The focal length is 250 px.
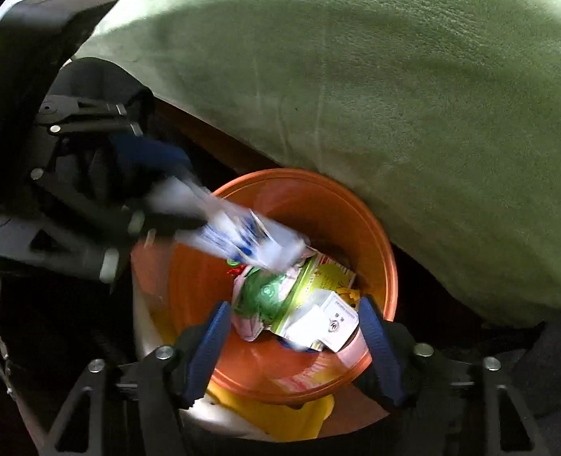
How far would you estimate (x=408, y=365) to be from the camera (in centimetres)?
6.4

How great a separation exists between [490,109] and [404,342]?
0.106 meters

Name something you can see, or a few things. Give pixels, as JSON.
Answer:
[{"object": "white card", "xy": [333, 321]}, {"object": "green-and-pink wrapper", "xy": [264, 296]}, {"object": "packet", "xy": [248, 235]}]

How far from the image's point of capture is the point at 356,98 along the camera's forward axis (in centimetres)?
13.1

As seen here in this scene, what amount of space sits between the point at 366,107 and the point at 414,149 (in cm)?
3.8

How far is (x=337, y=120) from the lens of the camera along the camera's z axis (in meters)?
0.158

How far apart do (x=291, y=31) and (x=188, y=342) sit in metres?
0.169

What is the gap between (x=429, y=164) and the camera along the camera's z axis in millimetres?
128

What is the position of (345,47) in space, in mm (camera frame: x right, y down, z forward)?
(33, -96, 105)

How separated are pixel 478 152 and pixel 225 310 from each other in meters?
0.149

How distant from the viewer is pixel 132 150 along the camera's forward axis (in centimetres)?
10.7

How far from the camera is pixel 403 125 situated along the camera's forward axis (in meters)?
0.122

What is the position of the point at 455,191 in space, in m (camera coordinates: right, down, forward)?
(0.106, -0.024, 0.125)

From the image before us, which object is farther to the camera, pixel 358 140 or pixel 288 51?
pixel 358 140

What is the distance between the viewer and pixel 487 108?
0.074 meters

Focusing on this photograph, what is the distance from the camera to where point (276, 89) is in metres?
0.170

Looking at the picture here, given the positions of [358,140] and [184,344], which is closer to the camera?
[184,344]
